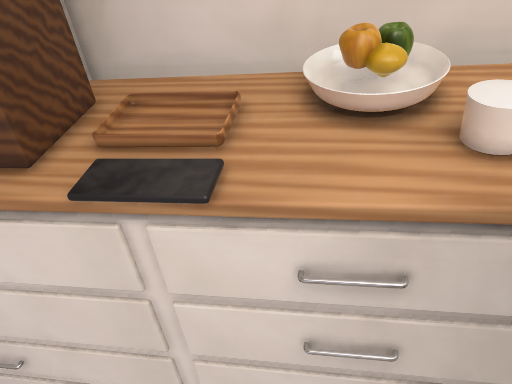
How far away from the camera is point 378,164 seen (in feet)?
2.500

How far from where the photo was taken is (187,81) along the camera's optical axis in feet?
3.797

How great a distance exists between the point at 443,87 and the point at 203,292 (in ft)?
2.218

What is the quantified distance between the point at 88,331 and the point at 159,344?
178mm

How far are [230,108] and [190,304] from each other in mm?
437

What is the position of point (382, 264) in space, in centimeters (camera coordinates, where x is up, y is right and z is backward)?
(-12.5, 21.8, -76.2)

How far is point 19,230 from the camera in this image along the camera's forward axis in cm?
87.7

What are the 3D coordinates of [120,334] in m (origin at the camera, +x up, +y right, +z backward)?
(-0.338, -0.322, -1.050)

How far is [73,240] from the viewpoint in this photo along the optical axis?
86.7cm

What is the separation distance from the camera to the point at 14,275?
976 mm

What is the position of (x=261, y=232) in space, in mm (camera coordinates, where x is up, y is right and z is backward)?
(-70, 10, -767)

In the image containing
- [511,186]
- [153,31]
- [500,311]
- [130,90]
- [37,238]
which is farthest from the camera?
[153,31]

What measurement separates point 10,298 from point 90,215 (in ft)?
1.273

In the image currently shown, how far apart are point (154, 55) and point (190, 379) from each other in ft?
3.006

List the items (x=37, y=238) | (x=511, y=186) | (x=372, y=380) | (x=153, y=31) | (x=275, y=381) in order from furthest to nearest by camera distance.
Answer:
(x=153, y=31) > (x=275, y=381) > (x=372, y=380) > (x=37, y=238) > (x=511, y=186)

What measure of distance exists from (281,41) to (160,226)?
68.0 cm

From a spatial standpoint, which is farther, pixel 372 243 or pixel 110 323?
pixel 110 323

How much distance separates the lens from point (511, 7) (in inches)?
42.31

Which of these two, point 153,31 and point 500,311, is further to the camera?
point 153,31

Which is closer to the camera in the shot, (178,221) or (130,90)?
(178,221)

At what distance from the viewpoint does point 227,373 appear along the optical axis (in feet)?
3.522

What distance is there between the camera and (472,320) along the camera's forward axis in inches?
32.43

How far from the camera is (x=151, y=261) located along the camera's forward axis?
881mm
